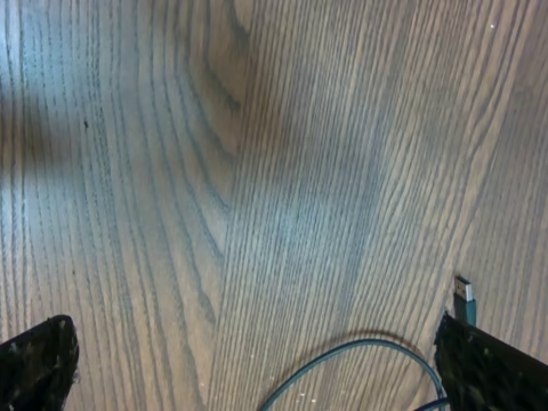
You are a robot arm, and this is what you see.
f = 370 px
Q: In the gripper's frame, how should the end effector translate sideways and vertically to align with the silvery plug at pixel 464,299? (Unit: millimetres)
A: Right by 143 mm / down by 100 mm.
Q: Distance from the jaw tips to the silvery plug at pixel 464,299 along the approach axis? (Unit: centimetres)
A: 13.3 cm.
